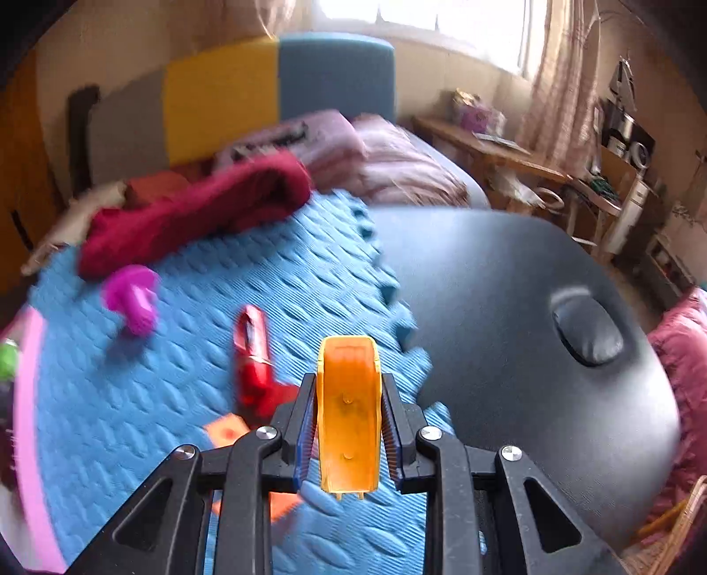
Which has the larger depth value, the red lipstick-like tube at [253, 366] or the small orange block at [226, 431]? the red lipstick-like tube
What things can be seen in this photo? In view are a black gripper, an orange plastic piece, a blue textured mat, a purple plastic object, a shiny red object, a rolled dark red cloth, pillows, a headboard, a black padded surface, a wooden desk, curtains and a window.
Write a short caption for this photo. A black gripper holds an orange plastic piece above a blue textured mat in a bedroom.
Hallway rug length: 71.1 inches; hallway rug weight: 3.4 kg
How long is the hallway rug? The hallway rug is 71.1 inches long.
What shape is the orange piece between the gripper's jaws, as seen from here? A tall, narrow rectangle with rounded corners
